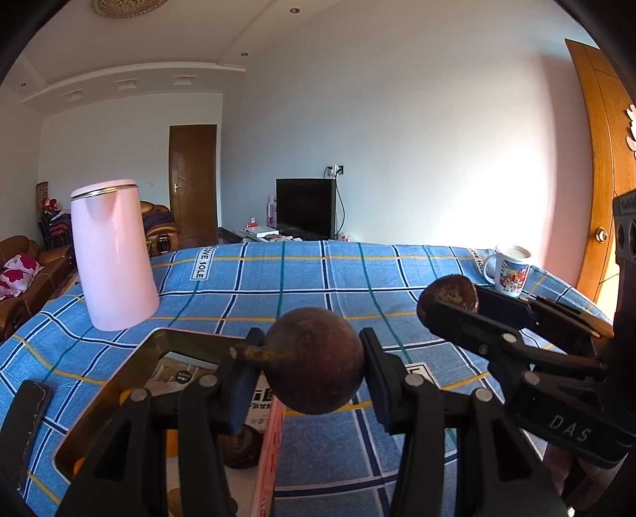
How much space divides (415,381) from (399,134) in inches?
61.55

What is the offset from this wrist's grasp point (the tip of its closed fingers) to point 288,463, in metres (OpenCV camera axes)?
(-0.017, 0.110, 0.011)

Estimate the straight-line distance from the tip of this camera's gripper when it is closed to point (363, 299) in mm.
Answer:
279

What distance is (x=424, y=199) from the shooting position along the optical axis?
126.3cm

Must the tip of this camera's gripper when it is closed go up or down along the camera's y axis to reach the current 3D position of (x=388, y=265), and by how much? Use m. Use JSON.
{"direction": "up", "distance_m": 0.049}

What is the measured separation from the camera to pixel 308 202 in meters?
1.837

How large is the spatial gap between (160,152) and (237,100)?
1542mm

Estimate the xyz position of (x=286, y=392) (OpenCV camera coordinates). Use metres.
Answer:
(-0.010, 0.048, 0.088)

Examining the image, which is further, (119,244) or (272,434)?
(119,244)

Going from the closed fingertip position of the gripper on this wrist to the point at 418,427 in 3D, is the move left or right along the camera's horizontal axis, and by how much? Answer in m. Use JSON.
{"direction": "right", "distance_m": 0.031}

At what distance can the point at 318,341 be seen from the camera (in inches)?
3.59

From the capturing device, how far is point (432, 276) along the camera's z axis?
0.456m

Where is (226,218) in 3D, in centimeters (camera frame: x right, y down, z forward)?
(-149.0, -94.1, 405.8)

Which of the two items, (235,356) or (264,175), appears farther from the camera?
(264,175)

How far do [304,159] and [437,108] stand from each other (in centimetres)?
129.2

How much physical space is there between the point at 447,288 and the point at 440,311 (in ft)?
0.080

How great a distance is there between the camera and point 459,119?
92.3cm

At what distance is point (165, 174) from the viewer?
3.344 m

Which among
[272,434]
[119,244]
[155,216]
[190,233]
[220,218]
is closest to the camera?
[272,434]

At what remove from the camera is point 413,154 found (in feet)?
4.032

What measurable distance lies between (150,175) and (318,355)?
14.407 ft

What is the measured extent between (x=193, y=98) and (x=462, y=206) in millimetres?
4460

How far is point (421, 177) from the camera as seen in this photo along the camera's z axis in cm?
123.5

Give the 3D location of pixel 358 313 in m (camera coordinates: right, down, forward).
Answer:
(0.071, 0.061, 0.357)

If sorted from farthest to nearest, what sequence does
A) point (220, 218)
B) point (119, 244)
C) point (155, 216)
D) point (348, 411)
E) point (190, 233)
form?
point (220, 218), point (190, 233), point (155, 216), point (119, 244), point (348, 411)

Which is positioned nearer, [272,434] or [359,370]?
[359,370]

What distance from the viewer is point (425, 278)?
0.450m
